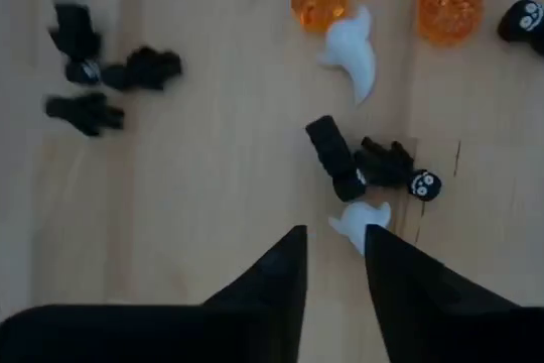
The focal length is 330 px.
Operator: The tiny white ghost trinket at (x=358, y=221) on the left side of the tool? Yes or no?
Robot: No
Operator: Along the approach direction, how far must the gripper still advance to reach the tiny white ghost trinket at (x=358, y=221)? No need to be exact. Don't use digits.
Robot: Two centimetres
